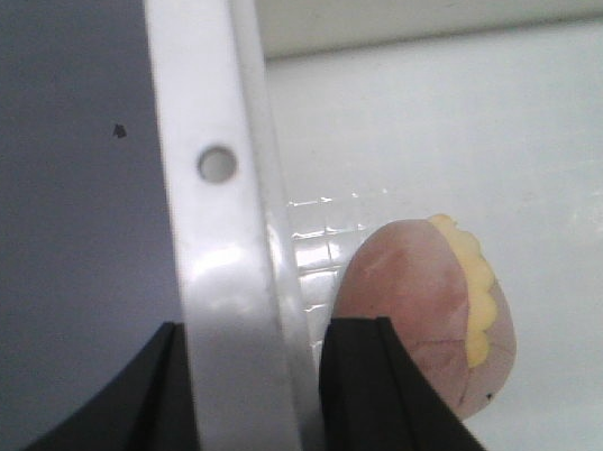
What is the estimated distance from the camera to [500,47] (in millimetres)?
333

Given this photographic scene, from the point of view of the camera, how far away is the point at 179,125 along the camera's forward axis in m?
0.086

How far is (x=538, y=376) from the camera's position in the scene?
0.952ft

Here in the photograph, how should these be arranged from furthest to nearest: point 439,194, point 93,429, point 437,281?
point 439,194
point 437,281
point 93,429

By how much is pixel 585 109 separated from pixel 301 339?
308 millimetres

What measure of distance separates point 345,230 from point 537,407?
0.130 metres

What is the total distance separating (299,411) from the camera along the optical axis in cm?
8.4

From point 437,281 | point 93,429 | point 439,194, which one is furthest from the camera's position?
point 439,194

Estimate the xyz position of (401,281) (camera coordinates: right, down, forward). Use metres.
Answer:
(0.040, 0.022, 0.226)

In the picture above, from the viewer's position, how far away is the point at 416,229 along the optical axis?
10.11 inches

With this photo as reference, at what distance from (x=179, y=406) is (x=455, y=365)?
0.484 ft

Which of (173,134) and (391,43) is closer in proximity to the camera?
(173,134)

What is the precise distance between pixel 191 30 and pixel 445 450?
7.2 cm

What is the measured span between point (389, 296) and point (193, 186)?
6.00 inches

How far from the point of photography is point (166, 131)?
3.38 inches

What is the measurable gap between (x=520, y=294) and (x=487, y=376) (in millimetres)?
92

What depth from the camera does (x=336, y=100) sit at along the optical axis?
31.7cm

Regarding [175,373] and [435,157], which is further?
[435,157]

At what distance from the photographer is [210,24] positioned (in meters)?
0.089

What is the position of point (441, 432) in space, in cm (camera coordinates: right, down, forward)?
(1.9, 2.8, 7.8)

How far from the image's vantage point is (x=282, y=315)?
8.2 cm

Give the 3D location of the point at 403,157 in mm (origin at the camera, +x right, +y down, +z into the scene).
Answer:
(57, -38, 313)
